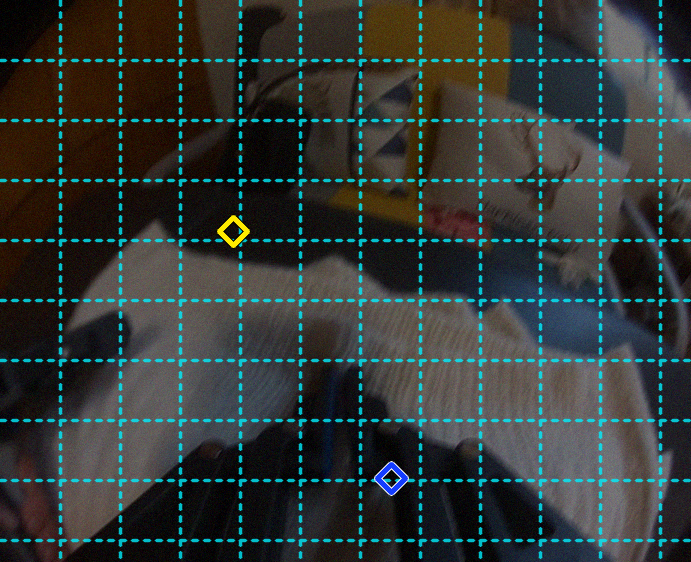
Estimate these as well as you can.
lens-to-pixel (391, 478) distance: 0.064 meters.
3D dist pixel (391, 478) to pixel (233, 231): 0.247 meters.
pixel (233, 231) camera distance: 0.243 meters.
